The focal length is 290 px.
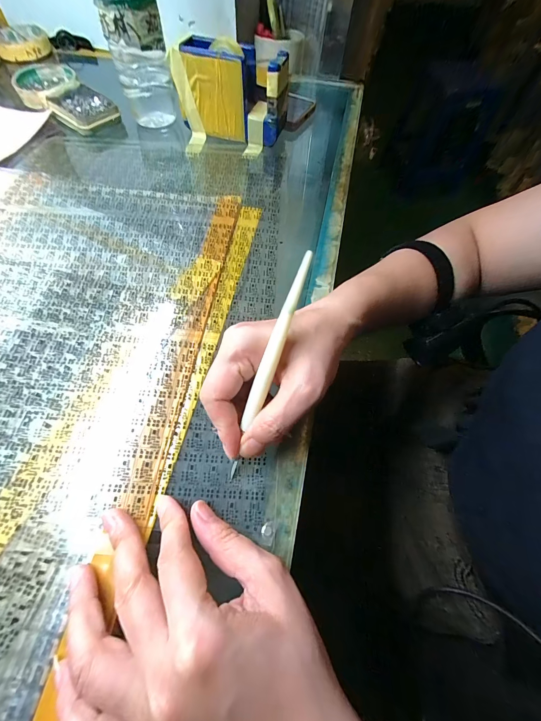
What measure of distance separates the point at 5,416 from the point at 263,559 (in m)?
0.20

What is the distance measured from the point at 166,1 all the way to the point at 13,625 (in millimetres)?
767

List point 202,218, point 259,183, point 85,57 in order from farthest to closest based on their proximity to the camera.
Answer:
point 85,57, point 259,183, point 202,218

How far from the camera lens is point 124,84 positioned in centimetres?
37.4

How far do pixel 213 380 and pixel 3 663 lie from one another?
0.18 m

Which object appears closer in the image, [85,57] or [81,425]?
[81,425]

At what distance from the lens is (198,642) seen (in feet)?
0.38

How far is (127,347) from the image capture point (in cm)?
23.3

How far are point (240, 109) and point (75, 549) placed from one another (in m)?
0.47

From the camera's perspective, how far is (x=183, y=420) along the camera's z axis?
21.2 cm

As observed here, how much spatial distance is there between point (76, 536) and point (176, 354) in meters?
0.13

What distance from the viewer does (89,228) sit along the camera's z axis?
29.5cm

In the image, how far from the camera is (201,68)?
33.4cm

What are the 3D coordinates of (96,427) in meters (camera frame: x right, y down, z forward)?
(-0.122, 0.047, 0.205)

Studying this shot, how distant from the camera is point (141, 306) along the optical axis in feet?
0.83

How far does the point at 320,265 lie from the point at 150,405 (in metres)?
0.21

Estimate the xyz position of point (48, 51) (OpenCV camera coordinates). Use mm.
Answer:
(-392, -545, 512)

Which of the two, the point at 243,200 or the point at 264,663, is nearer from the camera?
the point at 264,663

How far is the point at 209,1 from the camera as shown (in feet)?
1.50

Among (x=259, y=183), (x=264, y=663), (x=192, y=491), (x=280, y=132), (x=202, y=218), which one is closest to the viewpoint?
(x=264, y=663)

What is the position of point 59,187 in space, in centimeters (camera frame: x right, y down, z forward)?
(-23.5, -19.4, 32.4)

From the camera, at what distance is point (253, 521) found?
186 millimetres

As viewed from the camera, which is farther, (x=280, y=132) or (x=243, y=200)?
(x=280, y=132)
